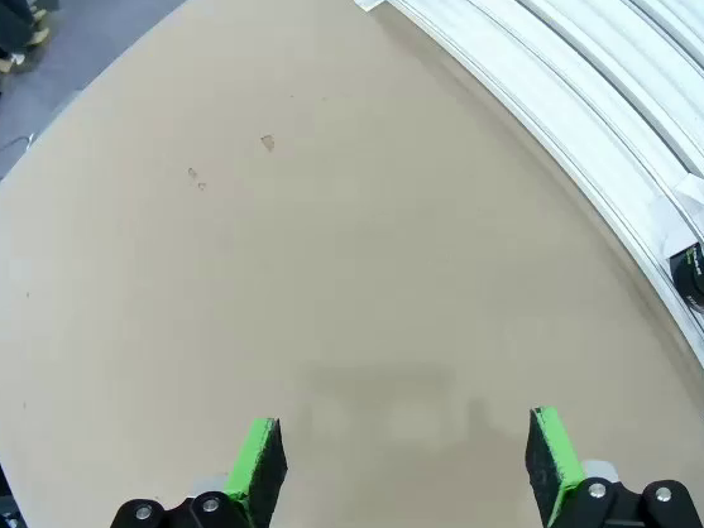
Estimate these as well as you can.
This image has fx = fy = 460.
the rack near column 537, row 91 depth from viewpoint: 25 centimetres
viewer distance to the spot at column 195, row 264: 29 centimetres
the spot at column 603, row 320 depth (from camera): 23 centimetres
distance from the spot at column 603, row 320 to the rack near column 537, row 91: 14 centimetres
